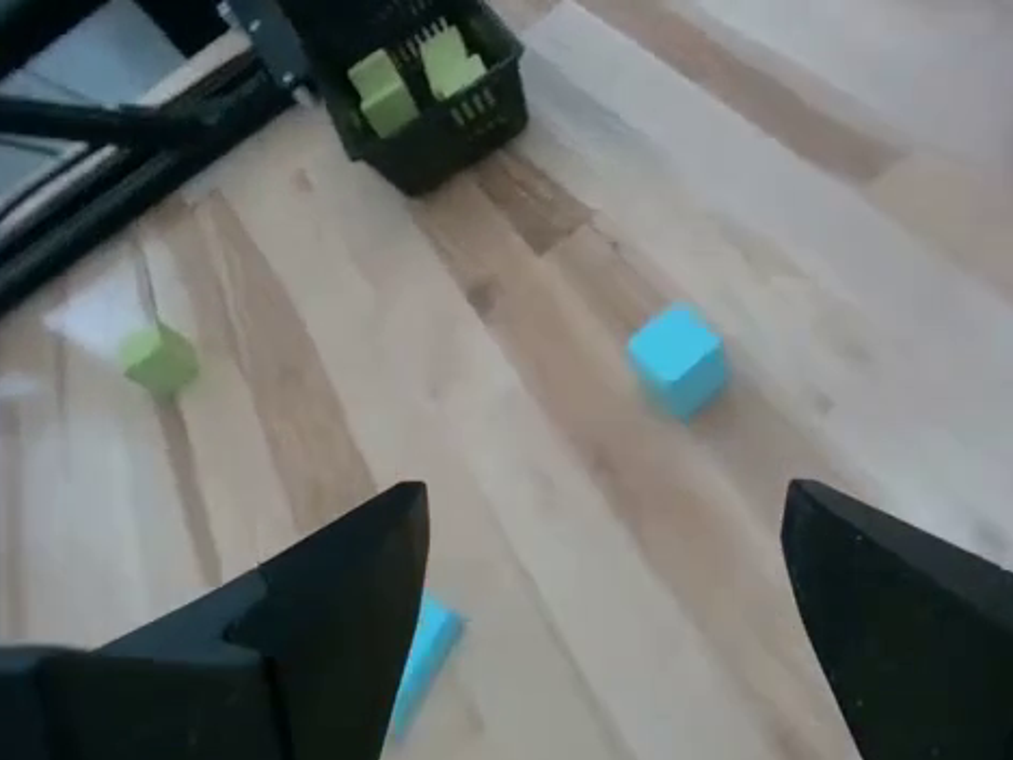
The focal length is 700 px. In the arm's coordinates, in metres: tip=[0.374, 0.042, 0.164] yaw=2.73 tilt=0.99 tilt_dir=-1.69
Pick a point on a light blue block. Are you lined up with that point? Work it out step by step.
Light blue block: pixel (674, 346)
Where the gripper would land if lowered vertically: (773, 692)
Offset right in the picture ≈ -0.012 m
Offset up in the picture ≈ 0.126 m
Picture right, in the arm's axes = (cos(yaw), sin(yaw)) = (cos(2.73), sin(2.73)) = (-0.916, 0.400)
Picture up, in the arm's axes = (-sin(yaw), cos(yaw)) = (-0.400, -0.916)
Move = offset right · picture right + offset up · picture up = -0.012 · (-0.916, 0.400) + 0.126 · (-0.400, -0.916) = (-0.039, -0.120) m
Target = tip + move = (0.374, 0.042) + (-0.039, -0.120) = (0.335, -0.078) m
Length of the move = √((-0.039)² + (-0.120)²) = 0.126 m
Lined up (within 0.02 m)? 0.126 ≥ 0.02, so no
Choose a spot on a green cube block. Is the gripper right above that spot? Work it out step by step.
Green cube block: pixel (156, 348)
Where the gripper would land if lowered vertically: (773, 692)
Offset right in the picture ≈ -0.308 m
Offset up in the picture ≈ 0.199 m
Picture right, in the arm's axes = (cos(yaw), sin(yaw)) = (cos(2.73), sin(2.73)) = (-0.916, 0.400)
Picture up, in the arm's axes = (-sin(yaw), cos(yaw)) = (-0.400, -0.916)
Move = offset right · picture right + offset up · picture up = -0.308 · (-0.916, 0.400) + 0.199 · (-0.400, -0.916) = (0.203, -0.305) m
Target = tip + move = (0.374, 0.042) + (0.203, -0.305) = (0.577, -0.263) m
Length of the move = √(0.203² + (-0.305)²) = 0.366 m
Lined up (within 0.02 m)? 0.366 ≥ 0.02, so no
